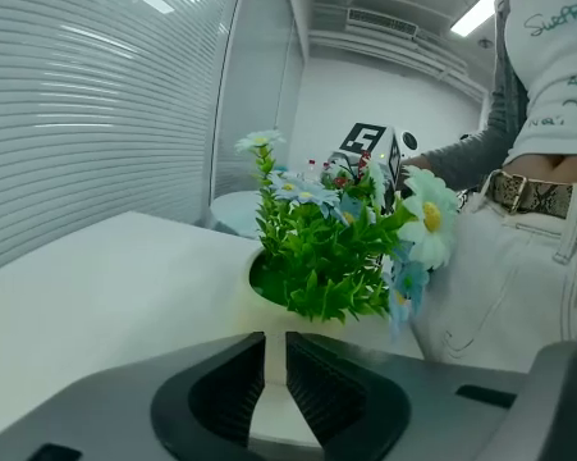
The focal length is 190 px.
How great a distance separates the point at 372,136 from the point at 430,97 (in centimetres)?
359.1

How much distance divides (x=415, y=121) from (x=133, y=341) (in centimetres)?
364.8

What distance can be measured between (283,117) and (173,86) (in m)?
1.709

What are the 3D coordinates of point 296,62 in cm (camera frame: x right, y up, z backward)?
(11.7, 202.4, -191.5)

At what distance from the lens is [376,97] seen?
2.511 metres

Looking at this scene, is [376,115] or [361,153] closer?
[361,153]

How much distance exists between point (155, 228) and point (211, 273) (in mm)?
197

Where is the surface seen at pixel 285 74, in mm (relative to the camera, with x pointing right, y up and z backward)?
(-7, 1581, -1670)

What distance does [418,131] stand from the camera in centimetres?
253.5

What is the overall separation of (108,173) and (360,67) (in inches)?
137.77

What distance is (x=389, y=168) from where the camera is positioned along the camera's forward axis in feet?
0.728

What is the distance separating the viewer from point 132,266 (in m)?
0.229

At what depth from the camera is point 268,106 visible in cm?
144.2

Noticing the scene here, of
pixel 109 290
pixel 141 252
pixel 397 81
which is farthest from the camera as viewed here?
pixel 397 81

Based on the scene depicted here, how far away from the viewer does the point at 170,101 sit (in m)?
0.517

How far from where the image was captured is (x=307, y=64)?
97.66 inches

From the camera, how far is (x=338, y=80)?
2508 mm

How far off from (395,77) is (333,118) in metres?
1.255

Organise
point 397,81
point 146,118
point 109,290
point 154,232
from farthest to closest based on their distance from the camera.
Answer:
point 397,81
point 146,118
point 154,232
point 109,290

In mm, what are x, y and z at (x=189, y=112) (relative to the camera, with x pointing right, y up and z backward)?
(-370, 458, -624)

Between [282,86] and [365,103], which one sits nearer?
[282,86]

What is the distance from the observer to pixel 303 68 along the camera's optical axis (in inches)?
95.49

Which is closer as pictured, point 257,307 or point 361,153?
point 257,307
